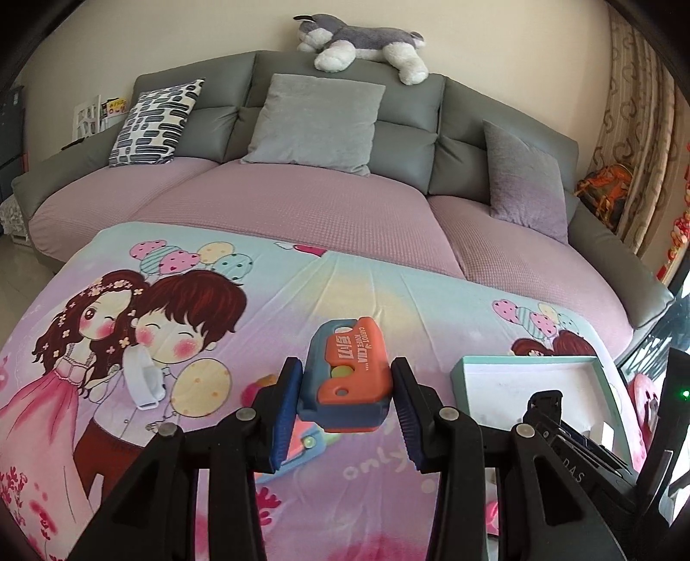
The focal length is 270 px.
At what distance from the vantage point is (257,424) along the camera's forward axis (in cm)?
7.3

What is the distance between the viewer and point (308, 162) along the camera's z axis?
0.72 m

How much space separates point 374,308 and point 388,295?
0.04m

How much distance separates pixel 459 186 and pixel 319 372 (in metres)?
0.95

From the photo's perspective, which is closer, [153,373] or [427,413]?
[427,413]

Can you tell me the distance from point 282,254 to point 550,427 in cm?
38.4

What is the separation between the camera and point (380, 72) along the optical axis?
72.0 cm

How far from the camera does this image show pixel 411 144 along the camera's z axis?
81.6cm

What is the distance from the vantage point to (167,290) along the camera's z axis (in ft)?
0.93

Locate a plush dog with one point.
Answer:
[358,43]

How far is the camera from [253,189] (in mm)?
563

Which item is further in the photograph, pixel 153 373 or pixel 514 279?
pixel 514 279

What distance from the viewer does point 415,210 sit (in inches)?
25.26

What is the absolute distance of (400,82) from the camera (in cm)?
73.3

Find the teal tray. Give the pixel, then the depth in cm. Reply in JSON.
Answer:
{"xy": [531, 360], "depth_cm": 26.3}

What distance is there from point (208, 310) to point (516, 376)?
0.38 meters

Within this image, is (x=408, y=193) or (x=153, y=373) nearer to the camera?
(x=153, y=373)

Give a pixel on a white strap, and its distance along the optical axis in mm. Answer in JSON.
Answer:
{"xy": [145, 382], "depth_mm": 175}

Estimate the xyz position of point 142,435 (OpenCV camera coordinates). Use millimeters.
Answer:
(-180, 123, 162)

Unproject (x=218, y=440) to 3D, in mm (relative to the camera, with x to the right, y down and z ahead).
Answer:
(-36, 42, 63)
